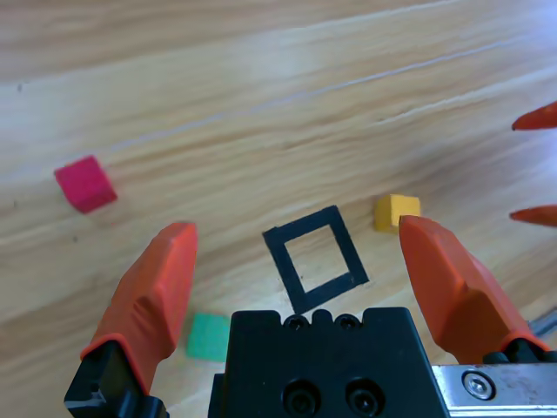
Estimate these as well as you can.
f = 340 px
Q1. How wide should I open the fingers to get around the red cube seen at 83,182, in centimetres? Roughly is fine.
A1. 4

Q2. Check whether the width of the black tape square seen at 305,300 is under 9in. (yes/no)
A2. Yes

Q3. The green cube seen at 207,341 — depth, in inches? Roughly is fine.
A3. 13

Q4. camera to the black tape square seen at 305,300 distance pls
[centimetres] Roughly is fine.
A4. 40

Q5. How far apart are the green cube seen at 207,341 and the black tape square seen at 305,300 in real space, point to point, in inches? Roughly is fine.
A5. 5

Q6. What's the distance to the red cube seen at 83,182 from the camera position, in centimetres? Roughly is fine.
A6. 33

